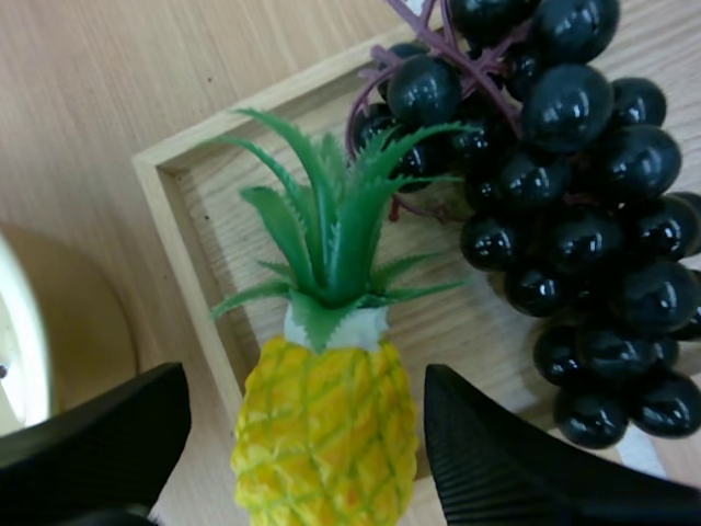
<question>Straight-line distance, the spot at (444, 457) to the spot at (95, 122)?
Options: 3.9 inches | 8.1 inches</question>
<answer>8.1 inches</answer>
<question>What's the range from the camera to the spot at (596, 24)?
Options: 2.5 inches | 6.7 inches | 11.0 inches | 4.1 inches</question>
<answer>4.1 inches</answer>
<question>Guess how far the spot at (95, 122) is from the lens.
Options: 14.7 inches | 7.8 inches</question>
<answer>7.8 inches</answer>
<question>What's the as-the-crow-flies distance from the spot at (444, 87) to the spot at (324, 252)?
Options: 2.3 inches | 4.0 inches</question>
<answer>2.3 inches</answer>
<question>More than 7.3 inches between the camera and the spot at (444, 87)?
Options: Yes | No</question>
<answer>No</answer>
<question>the spot at (444, 457) or the spot at (88, 94) nearer to camera
Options: the spot at (88, 94) | the spot at (444, 457)</question>
<answer>the spot at (444, 457)</answer>
<question>At what distance from the camera does the spot at (597, 141) appear?
Options: 2.9 inches | 4.5 inches | 1.9 inches</question>
<answer>4.5 inches</answer>
<question>So how far away from us is the spot at (324, 252) in this picture?
Options: 4.6 inches | 7.8 inches | 13.3 inches</question>
<answer>4.6 inches</answer>
